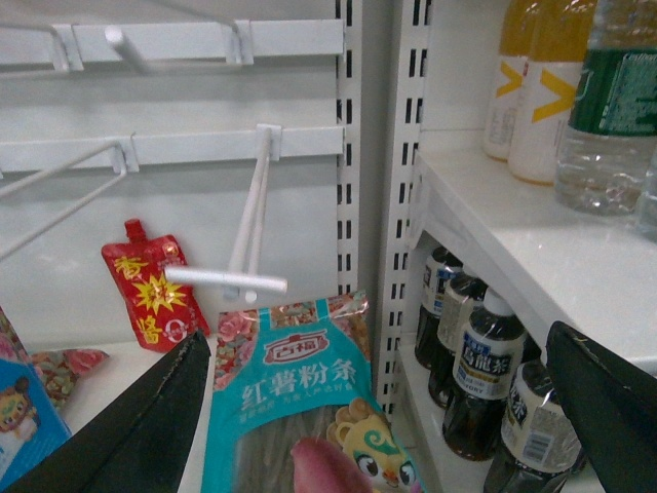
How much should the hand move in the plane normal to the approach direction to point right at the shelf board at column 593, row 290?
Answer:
Move the gripper 14.3 centimeters right and 7.0 centimeters down.
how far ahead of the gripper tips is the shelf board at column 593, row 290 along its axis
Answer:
Estimated 12.2 centimeters.
